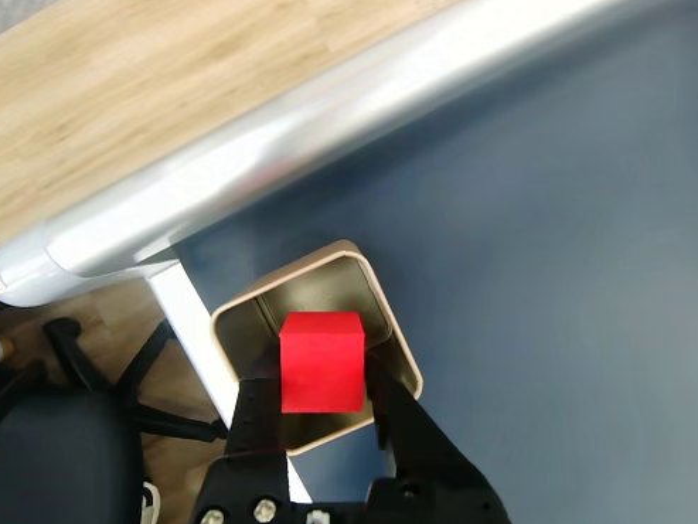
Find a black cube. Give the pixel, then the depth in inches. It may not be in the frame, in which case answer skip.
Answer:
skip
I'm checking: the red cube located at <320, 363> further than 3 inches from the camera? It may not be in the frame, in which case answer skip.
Answer:
Yep.
Give a pixel on the container, and its distance along the optical axis in inches. It may not be in the frame, in which case answer skip.
Answer:
<248, 329>, 6.8 inches
Where in the image can you see a pale metal rail? It may not be in the frame, in which case answer skip.
Answer:
<361, 99>
What distance separates pixel <363, 116> from pixel <272, 490>? Answer in a sentence.
Answer:
It comes to 4.4 inches.
